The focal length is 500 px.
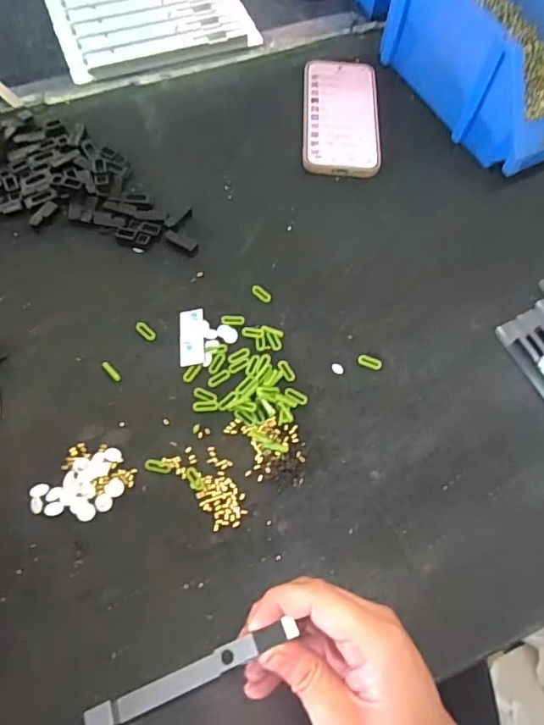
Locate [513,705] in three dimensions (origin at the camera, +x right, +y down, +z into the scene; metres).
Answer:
(0.447, 0.637, 0.930)

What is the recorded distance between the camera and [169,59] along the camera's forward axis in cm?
55.4

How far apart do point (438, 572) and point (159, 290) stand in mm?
311

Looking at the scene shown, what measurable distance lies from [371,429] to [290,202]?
0.236 metres

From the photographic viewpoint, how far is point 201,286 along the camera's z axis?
44.0cm

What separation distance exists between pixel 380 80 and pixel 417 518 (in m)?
0.471

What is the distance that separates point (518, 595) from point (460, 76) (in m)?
0.467

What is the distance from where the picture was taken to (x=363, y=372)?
1.360ft

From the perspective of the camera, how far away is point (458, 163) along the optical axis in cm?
51.7

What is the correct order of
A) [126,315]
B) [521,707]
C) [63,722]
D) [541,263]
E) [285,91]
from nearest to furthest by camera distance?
[63,722] < [126,315] < [541,263] < [285,91] < [521,707]

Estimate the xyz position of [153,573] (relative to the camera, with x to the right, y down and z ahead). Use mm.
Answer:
(-81, 144, 342)

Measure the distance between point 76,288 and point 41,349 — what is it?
62 millimetres

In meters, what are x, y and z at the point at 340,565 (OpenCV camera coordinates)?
(0.048, 0.141, 0.350)

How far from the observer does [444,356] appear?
42.1 centimetres

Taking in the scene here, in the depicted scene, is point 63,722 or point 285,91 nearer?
point 63,722

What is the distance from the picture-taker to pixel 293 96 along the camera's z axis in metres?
0.555

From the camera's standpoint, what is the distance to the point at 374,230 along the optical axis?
47.3 cm

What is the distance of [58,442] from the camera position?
37.7cm

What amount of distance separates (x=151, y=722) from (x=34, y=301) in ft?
1.058

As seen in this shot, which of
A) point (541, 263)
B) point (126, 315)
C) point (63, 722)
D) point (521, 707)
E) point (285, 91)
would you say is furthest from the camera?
point (521, 707)

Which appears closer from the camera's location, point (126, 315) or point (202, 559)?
point (202, 559)

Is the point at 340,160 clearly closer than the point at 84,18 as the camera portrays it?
Yes

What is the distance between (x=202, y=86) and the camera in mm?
550
